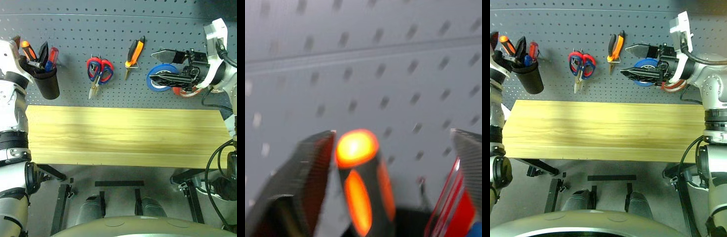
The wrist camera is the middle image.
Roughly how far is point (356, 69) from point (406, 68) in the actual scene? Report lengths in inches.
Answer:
1.7in
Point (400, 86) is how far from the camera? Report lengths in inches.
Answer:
6.8in
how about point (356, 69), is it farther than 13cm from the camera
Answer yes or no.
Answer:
yes
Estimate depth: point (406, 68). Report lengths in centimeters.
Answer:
16.9cm
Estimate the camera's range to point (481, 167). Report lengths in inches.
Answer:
2.9in
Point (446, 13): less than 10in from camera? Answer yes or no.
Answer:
yes
